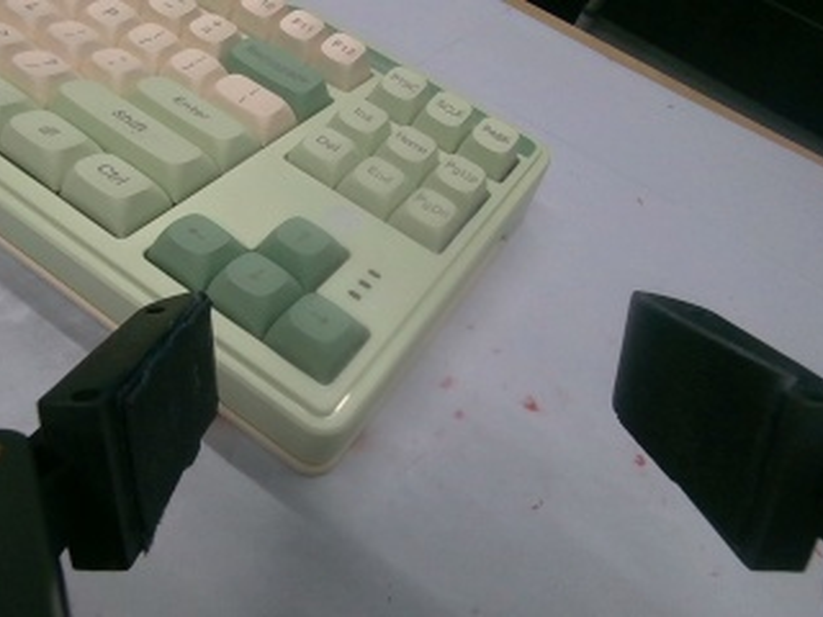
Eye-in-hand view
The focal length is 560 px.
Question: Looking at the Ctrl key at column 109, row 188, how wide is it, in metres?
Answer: 0.023 m

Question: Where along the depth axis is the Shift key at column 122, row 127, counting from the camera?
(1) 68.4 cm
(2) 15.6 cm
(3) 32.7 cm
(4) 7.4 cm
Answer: (2) 15.6 cm

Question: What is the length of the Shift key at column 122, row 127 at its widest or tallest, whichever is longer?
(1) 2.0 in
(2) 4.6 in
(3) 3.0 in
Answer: (1) 2.0 in

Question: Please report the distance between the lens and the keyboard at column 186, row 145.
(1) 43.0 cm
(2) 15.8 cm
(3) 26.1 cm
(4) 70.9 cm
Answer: (2) 15.8 cm

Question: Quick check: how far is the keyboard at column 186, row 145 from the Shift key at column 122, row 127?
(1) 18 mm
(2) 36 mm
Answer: (1) 18 mm

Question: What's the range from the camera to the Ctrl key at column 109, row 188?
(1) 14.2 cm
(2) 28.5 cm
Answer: (1) 14.2 cm

